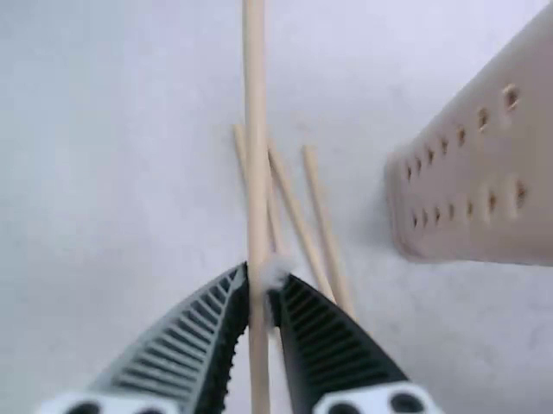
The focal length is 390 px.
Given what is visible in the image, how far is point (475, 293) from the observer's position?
236 millimetres

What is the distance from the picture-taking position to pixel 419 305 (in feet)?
0.775

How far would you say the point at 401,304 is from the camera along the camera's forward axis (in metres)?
0.237

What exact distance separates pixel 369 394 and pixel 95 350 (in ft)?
0.704

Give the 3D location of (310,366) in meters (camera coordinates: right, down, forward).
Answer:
(0.008, 0.037, 0.090)

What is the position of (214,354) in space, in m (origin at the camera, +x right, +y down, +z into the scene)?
(-0.014, 0.034, 0.091)

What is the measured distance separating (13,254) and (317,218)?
0.195 meters

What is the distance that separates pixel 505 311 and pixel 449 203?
4.40 inches

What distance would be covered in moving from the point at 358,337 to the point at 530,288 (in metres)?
0.192

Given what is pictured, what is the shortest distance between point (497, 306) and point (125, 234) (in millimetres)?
232

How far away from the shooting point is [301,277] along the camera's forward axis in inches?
9.52

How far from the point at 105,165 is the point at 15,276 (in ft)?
0.296

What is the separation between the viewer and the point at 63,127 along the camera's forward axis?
25.6cm

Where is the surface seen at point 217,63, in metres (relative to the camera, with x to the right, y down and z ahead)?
(-0.039, -0.095, 0.257)

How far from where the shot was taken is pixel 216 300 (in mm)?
110

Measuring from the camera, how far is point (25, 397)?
238 mm

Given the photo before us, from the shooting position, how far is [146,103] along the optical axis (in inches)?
10.08

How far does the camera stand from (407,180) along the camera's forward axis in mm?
218
